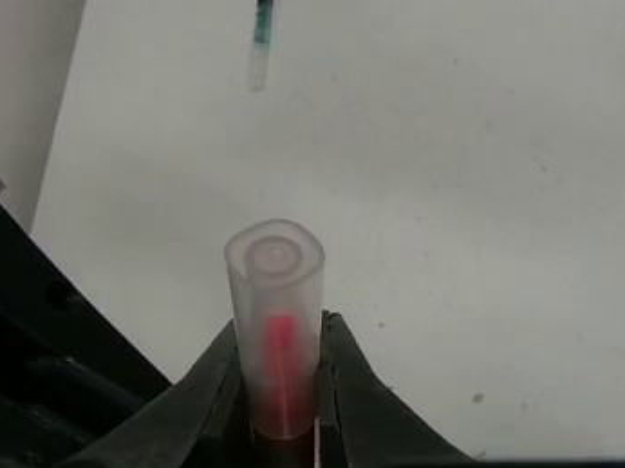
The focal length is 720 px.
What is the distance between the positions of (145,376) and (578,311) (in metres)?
0.21

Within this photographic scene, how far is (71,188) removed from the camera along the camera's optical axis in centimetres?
67.0

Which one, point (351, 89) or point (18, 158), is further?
point (18, 158)

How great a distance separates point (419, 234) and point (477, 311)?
0.05 m

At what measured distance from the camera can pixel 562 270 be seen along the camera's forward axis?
32.3cm

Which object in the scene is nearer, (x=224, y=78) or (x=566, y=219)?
(x=566, y=219)

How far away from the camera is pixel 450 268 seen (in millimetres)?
366

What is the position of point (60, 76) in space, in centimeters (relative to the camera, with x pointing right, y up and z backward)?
(-27.0, 16.8, -76.5)

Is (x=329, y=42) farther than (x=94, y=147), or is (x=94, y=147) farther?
(x=94, y=147)

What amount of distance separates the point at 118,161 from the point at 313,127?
0.24 m

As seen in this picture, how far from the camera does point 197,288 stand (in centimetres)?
51.7

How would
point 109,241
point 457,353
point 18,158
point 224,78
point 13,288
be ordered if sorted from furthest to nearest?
point 18,158 → point 109,241 → point 224,78 → point 457,353 → point 13,288

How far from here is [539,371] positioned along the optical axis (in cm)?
32.6

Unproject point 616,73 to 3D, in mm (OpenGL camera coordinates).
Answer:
(135, 71, -314)

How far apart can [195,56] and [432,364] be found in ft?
1.02

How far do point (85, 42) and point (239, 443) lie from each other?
0.65m

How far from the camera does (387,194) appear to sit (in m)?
0.40

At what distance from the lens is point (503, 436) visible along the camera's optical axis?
13.20 inches

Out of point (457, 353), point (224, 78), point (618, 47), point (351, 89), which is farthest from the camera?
point (224, 78)

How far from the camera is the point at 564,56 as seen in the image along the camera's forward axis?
1.092 ft

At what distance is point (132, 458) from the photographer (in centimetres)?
7.7

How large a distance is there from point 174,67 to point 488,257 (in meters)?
0.33

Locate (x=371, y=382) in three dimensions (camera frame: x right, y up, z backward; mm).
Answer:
(8, -21, -103)
